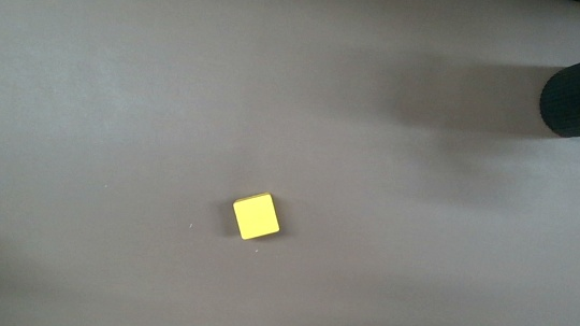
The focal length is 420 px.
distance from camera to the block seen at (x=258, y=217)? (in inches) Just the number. 21.1
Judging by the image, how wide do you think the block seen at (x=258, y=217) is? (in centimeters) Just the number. 5.4
